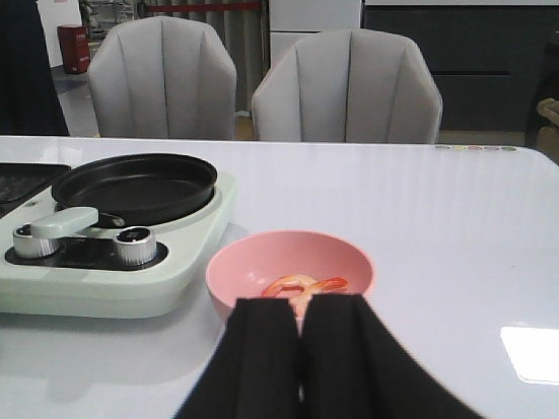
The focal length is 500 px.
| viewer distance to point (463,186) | 70.9cm |
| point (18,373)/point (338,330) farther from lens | point (18,373) |
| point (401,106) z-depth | 125.4cm |
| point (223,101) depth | 170.9cm |
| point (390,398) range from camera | 7.7cm |
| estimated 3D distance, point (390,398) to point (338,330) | 2.6cm |
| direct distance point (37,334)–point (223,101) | 137.7cm |
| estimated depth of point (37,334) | 41.5cm |
